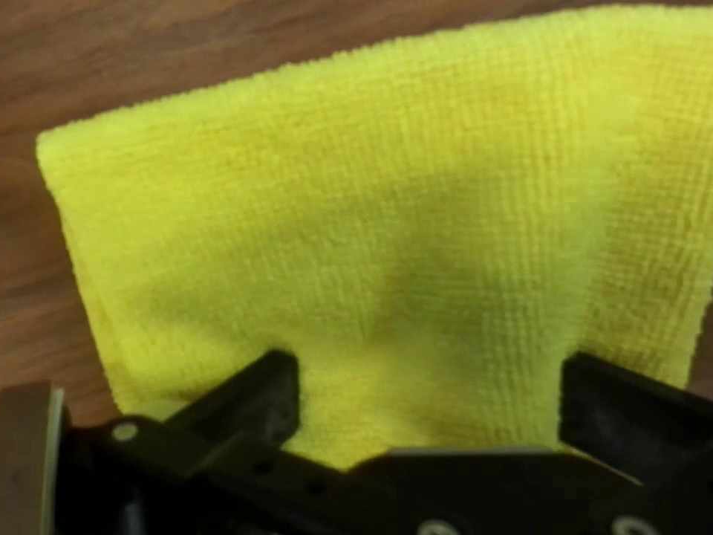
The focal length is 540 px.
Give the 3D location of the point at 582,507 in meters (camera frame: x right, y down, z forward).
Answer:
(0.035, 0.037, 0.087)

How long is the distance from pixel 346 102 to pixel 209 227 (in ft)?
0.147

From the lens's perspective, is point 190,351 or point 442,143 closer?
point 442,143

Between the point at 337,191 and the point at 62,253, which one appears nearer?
the point at 337,191

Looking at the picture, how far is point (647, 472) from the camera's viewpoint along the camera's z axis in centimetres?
8.7

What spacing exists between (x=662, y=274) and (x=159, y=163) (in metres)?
0.122

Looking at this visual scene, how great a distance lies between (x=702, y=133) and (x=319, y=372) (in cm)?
10.7

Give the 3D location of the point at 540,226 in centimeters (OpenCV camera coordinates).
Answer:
(4.2, -0.9, 12.9)

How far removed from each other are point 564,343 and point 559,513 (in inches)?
2.63

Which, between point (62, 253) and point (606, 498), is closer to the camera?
point (606, 498)

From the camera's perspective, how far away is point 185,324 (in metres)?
0.146

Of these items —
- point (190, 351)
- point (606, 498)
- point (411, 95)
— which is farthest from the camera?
point (190, 351)

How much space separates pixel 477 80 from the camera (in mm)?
119

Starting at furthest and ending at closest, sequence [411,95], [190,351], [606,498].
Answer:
1. [190,351]
2. [411,95]
3. [606,498]

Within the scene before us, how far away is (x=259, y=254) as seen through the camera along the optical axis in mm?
136

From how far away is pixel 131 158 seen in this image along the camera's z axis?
0.128 meters

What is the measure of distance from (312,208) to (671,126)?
0.080m

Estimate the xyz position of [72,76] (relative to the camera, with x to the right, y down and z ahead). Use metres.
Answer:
(-0.077, -0.052, 0.142)

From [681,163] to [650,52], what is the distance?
2.5cm

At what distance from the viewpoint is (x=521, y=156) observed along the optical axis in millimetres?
123

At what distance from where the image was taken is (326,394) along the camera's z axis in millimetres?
158

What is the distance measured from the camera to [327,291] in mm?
142

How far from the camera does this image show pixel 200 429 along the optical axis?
0.101 metres
